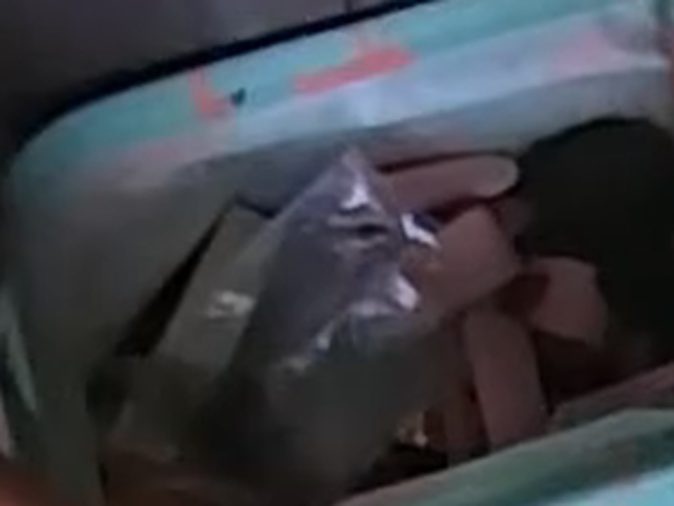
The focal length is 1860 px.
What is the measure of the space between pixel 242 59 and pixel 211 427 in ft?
0.340

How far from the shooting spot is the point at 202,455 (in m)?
0.511

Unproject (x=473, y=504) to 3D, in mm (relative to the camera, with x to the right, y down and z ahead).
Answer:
(32, 60, 439)

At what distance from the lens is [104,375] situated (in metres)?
0.512

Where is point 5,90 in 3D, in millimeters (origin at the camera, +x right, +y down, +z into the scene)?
(-89, -44, 523)

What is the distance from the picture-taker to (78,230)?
528 millimetres

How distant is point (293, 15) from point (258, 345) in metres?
0.096

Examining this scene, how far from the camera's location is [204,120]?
529 mm

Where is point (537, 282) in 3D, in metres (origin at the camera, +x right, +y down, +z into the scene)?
(0.060, 0.009, 0.554)

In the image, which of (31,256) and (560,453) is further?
(31,256)

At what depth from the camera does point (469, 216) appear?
0.541 m

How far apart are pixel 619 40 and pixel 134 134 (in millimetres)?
140

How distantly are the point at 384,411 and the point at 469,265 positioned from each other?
5.1 centimetres

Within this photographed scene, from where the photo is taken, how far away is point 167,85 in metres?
0.525

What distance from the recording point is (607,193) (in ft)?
1.791

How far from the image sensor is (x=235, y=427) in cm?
50.8

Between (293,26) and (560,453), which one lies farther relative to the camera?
(293,26)

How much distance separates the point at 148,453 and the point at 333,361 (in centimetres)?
5.6

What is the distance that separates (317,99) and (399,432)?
0.097 meters

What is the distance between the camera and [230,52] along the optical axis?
1.742 ft
